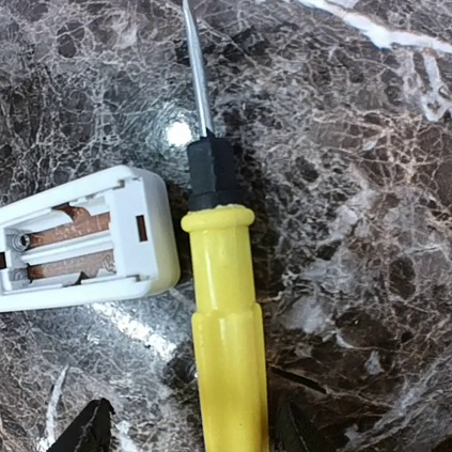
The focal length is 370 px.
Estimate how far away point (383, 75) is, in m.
0.09
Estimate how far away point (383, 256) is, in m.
0.09
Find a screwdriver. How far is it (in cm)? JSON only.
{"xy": [228, 317], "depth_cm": 8.7}
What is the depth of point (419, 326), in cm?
8.3
